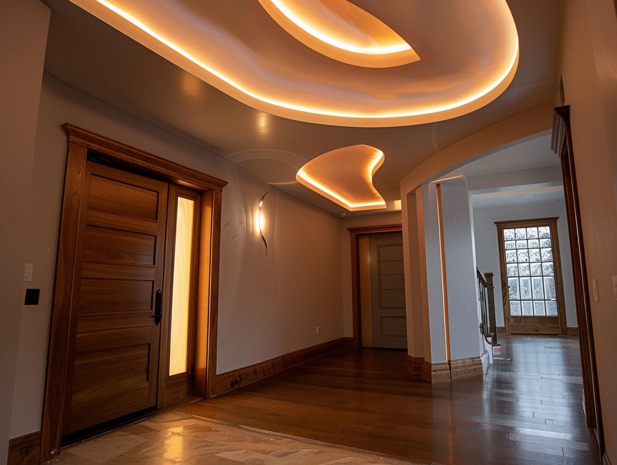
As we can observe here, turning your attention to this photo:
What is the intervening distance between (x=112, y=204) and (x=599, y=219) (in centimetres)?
328

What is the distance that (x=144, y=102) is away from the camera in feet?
10.0

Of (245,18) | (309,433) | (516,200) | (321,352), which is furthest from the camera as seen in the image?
(516,200)

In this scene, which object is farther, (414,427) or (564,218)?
(564,218)

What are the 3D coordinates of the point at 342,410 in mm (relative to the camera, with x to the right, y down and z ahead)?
(305, 1603, 3543)

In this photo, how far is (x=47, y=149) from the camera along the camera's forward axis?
8.71 feet

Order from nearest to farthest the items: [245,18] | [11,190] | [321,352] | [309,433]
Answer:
[11,190]
[245,18]
[309,433]
[321,352]

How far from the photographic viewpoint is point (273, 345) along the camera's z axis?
16.9ft

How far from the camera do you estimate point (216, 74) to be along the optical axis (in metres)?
2.96

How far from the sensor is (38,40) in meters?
2.04

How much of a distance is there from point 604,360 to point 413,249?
3.18m

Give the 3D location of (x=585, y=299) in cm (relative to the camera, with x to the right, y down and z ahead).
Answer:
(170, 41, 241)

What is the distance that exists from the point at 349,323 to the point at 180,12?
6.11 m

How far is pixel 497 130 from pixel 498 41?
0.95 metres

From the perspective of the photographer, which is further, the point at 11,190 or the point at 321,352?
the point at 321,352

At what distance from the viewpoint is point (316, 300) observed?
6.50 m

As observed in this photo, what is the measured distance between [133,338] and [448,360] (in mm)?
3522

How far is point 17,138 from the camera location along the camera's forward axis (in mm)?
1935

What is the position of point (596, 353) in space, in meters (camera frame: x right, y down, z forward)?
(1.66, 0.69, 2.26)

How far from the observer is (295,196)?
594cm

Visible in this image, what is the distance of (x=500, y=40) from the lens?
2684mm

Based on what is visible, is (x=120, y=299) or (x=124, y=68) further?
(x=120, y=299)

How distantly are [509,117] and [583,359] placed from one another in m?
2.00
